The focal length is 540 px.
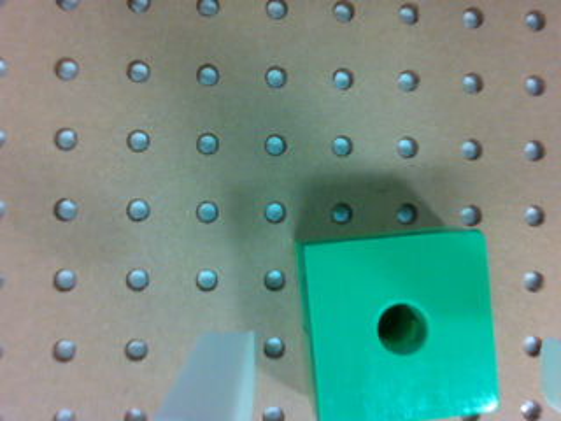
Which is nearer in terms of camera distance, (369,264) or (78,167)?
(369,264)

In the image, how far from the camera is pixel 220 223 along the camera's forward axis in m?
0.193

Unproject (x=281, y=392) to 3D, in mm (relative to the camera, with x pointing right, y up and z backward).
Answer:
(0, -66, -195)

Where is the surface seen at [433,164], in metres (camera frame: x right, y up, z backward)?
(0.057, 0.017, -0.201)

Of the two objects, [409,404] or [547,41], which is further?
[547,41]

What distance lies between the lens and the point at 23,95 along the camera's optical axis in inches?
7.41

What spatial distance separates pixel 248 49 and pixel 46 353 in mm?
128

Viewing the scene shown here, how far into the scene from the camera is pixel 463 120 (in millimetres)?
202

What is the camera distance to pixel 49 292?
0.188 meters

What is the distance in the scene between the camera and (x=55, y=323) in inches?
7.41

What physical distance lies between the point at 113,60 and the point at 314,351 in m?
0.121

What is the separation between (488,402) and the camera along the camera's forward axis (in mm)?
169

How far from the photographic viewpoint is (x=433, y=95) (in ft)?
0.659

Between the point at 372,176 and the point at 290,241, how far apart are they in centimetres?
3.9

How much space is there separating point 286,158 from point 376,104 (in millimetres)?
39

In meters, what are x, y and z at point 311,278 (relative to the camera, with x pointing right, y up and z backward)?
(0.009, -0.021, -0.166)

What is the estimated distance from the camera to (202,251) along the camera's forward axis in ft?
0.632

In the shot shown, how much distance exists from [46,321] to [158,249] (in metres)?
0.045

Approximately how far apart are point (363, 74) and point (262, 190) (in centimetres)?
5.7

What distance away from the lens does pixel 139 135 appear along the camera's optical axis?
0.193m

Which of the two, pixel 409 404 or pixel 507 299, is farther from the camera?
pixel 507 299
